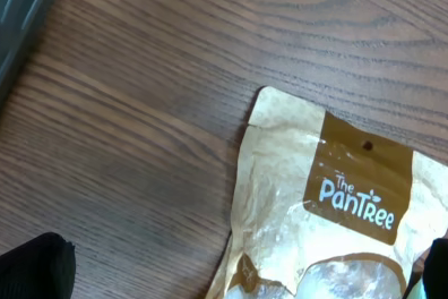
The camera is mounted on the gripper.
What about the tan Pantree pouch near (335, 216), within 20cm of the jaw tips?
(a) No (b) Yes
b
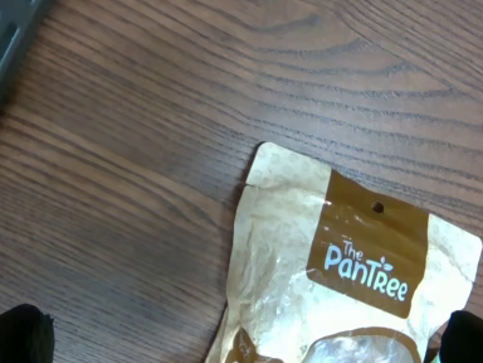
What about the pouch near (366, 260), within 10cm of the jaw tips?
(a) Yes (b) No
b
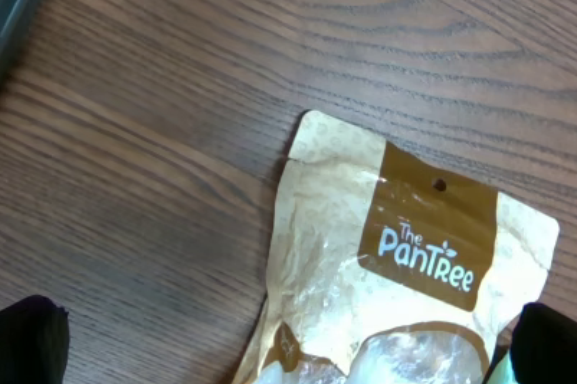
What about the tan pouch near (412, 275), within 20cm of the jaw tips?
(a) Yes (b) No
a
